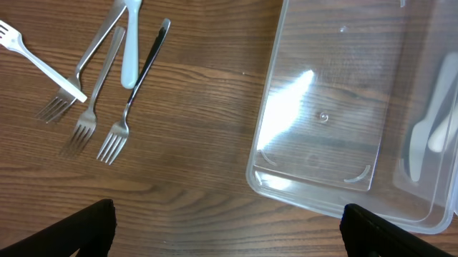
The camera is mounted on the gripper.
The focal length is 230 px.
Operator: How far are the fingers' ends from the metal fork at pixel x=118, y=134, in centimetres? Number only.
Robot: 25.2
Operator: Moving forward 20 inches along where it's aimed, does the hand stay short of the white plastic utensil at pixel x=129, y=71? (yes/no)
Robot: No.
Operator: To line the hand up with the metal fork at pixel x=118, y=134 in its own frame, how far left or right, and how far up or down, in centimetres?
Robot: left by 14.4, then down by 6.7
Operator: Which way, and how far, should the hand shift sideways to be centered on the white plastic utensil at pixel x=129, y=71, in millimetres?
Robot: left by 129
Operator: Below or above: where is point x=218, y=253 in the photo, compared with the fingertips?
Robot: Below.
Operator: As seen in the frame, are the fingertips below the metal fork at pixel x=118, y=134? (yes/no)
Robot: Yes.
